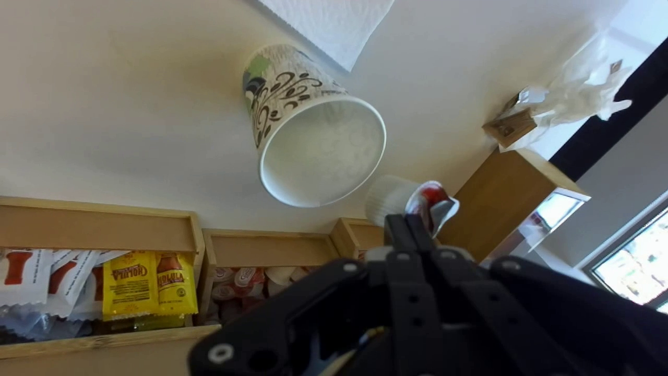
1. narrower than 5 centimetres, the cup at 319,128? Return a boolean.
False
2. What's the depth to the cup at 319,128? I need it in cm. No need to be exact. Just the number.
32
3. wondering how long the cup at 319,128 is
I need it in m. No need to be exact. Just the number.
0.12
